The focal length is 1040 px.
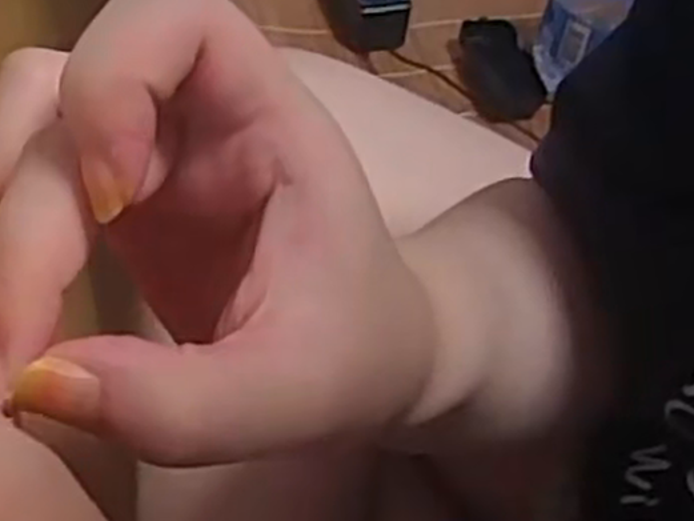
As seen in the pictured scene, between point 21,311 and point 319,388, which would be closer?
point 21,311

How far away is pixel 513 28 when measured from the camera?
940 mm

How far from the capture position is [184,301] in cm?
26.2

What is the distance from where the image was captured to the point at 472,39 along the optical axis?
37.04 inches

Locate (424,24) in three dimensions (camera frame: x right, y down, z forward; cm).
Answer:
(7.1, -21.9, 96.5)

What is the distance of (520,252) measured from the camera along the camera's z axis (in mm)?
358

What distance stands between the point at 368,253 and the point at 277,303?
0.03 meters

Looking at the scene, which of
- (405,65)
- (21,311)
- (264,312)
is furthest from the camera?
(405,65)

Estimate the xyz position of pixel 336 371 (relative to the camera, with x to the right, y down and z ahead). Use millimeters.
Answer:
(-2, 22, 210)

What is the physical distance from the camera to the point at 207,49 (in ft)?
0.60

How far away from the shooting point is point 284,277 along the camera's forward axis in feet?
0.68

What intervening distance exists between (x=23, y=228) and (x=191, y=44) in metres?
0.04

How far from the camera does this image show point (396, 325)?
0.765 ft

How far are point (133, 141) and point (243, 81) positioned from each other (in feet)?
0.08

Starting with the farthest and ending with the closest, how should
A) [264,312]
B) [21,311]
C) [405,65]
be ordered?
1. [405,65]
2. [264,312]
3. [21,311]

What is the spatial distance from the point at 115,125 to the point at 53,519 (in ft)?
0.21

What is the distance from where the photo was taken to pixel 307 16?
0.94 meters

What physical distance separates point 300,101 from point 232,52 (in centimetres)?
2.0

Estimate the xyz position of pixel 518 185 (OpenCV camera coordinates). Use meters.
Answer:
(0.070, -0.031, 0.437)

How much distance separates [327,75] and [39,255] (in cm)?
44.1

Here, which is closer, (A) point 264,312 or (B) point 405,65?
(A) point 264,312

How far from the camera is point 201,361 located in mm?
190

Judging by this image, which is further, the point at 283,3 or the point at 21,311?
the point at 283,3
